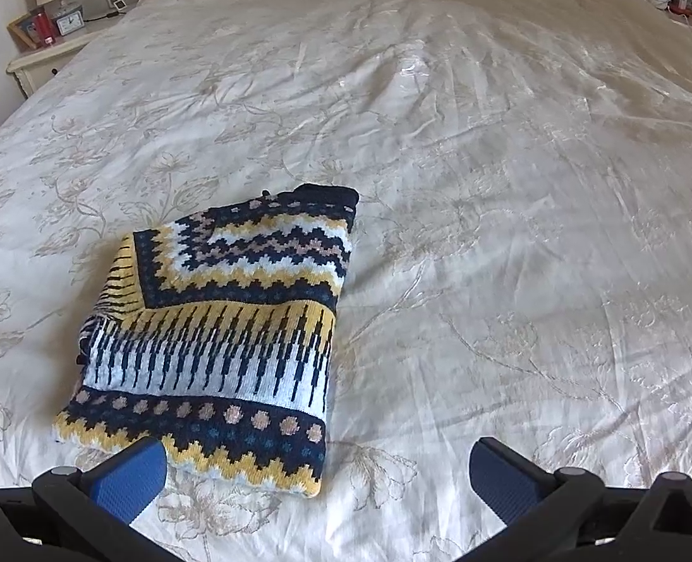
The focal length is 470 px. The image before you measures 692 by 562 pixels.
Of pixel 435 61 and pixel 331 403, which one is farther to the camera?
pixel 435 61

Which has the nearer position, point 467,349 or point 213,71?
point 467,349

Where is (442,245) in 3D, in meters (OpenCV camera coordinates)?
(0.092, -0.035, 0.446)

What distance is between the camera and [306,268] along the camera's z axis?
15.04 inches

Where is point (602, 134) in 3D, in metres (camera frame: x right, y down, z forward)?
(0.345, -0.207, 0.550)

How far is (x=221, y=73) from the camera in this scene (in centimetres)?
77.9

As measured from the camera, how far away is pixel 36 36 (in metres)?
1.472

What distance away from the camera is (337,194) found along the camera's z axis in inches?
18.01

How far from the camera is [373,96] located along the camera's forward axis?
2.163 feet

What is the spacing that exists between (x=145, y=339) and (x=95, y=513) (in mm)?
298

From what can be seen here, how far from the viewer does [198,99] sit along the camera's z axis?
705mm

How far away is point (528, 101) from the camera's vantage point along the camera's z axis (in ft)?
2.102

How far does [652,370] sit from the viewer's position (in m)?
0.315

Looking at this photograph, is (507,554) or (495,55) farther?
(495,55)

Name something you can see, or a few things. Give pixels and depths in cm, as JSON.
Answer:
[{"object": "patterned knit sweater", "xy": [215, 337], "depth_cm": 33.6}, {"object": "wide bed", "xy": [538, 185], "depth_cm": 49.3}]

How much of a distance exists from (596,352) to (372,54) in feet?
2.194

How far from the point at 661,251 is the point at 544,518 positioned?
44.9 cm

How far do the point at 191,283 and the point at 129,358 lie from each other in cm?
8.7
